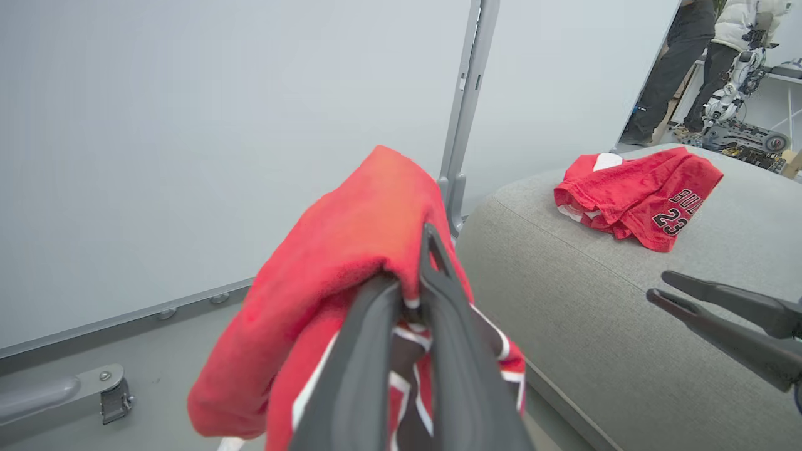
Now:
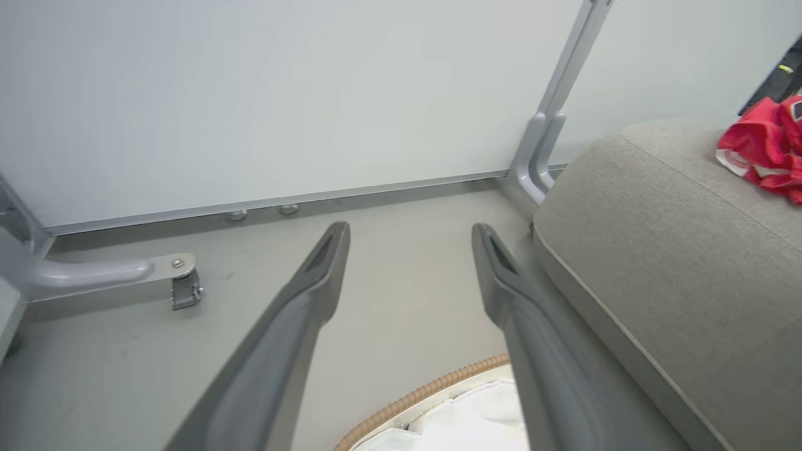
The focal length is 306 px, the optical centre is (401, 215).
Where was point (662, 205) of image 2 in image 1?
[527, 253]
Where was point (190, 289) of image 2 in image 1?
[119, 400]
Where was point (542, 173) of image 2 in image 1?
[458, 224]
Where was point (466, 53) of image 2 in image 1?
[364, 143]
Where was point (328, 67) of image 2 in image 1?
[239, 172]
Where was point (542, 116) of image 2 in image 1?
[445, 180]
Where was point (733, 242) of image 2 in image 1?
[579, 277]
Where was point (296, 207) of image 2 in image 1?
[227, 295]
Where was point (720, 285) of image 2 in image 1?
[578, 313]
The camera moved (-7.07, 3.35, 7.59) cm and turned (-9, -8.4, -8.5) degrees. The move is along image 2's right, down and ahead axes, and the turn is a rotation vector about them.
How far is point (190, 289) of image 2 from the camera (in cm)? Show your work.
Match in image 1: (119, 400)
Lens distortion: too large to triangulate
Depth by eye ≈ 45.2 cm
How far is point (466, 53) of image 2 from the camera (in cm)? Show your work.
Match in image 1: (364, 143)
Lens distortion: small
With the camera's turn undone = (364, 143) rotated by (9, 8.4, 8.5) degrees = (423, 89)
Parallax in x = 423 − 466 = -43 px
Pixels from centre = 423 − 401 = 22 px
Depth = (focal length × move right − pixels from centre × move ahead) / parallax = (306 × (-7.07) − 22 × 7.59) / (-43) = (-2163.42 − 166.98) / (-43) = -2330.4 / (-43) = 54.2 cm
